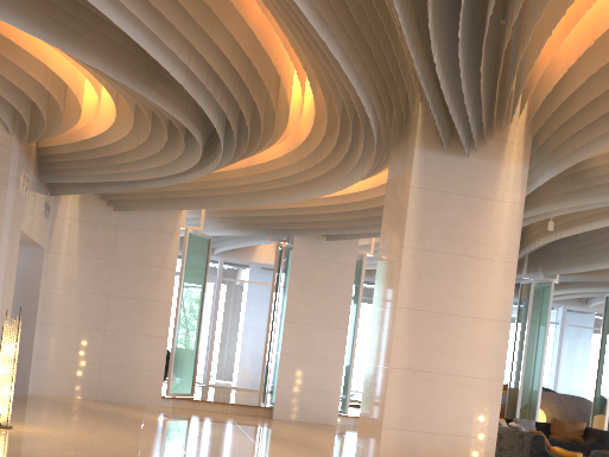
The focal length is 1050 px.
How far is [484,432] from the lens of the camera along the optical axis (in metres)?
10.8

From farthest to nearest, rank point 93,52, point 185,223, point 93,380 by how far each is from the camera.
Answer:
1. point 185,223
2. point 93,380
3. point 93,52

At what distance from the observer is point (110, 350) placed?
20009mm

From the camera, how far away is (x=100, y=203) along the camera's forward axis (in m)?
20.3

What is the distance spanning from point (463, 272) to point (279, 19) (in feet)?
11.2

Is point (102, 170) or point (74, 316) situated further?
point (74, 316)

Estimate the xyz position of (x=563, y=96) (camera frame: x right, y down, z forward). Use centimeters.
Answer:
(234, -120, 958)

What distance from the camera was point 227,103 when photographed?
1099cm

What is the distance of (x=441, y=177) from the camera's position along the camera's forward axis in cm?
1097

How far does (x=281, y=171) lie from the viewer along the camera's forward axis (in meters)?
15.4

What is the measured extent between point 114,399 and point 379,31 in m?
12.9

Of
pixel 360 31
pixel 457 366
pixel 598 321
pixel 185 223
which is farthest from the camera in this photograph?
pixel 598 321

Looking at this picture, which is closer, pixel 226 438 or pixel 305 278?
pixel 226 438

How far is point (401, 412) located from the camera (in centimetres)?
1067

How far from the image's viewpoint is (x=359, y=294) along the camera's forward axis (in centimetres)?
2078

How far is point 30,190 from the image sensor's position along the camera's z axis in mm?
16630

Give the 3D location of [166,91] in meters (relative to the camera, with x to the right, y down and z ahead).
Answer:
(-1.31, -1.30, 10.75)

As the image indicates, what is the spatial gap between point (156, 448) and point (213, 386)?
15.2 meters

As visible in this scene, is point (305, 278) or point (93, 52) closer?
point (93, 52)

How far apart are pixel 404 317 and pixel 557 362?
19.0 metres

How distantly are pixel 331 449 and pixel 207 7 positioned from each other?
764 cm

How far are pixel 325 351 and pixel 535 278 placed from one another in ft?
15.5

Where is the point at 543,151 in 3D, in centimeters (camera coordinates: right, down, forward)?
(254, -83, 1125)
